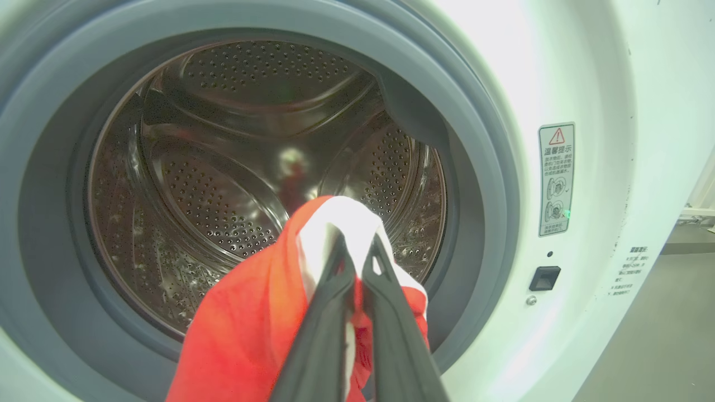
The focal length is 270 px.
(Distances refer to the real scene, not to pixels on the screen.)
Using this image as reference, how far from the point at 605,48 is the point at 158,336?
1.271 feet

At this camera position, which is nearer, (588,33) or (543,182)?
(588,33)

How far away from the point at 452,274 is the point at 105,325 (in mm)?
272

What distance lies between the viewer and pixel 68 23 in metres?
0.106

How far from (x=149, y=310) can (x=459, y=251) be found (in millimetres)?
281

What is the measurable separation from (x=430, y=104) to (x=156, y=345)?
0.297 m

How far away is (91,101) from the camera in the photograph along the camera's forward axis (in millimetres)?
135

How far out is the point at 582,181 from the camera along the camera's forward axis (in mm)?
184

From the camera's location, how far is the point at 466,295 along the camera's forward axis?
0.692 ft

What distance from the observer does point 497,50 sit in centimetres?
13.9

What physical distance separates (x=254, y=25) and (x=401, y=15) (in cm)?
6.7

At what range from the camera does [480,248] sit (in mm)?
194

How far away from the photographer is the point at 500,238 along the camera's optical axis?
0.187 meters

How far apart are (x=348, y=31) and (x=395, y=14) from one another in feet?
0.074

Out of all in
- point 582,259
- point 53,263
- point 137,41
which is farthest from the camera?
point 582,259

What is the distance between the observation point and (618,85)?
0.478 ft

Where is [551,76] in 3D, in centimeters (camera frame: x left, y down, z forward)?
(-11.0, -6.7, 14.9)

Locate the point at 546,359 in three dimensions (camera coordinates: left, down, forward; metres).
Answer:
(-0.170, 0.147, 0.234)

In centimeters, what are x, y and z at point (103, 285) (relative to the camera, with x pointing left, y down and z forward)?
(19.8, 7.1, 20.5)

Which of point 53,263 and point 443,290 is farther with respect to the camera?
point 443,290

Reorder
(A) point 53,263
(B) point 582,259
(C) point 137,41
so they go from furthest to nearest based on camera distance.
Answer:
(B) point 582,259 > (A) point 53,263 > (C) point 137,41

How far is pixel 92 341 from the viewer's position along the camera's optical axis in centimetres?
17.8

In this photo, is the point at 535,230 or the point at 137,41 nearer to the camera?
the point at 137,41
